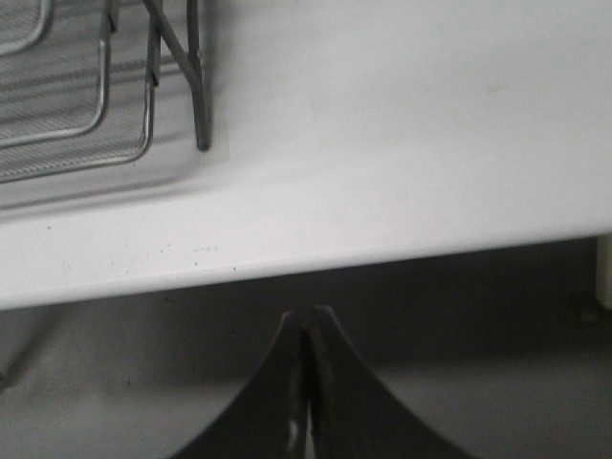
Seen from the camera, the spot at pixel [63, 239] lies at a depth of 40.3 cm.
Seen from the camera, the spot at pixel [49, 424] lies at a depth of 118.5 cm.
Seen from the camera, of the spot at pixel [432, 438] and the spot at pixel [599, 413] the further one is the spot at pixel [599, 413].
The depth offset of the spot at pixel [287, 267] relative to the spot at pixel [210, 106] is -6.1 cm.
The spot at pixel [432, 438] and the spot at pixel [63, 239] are 40.6 cm apart.
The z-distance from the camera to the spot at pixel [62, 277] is 39.1 cm.
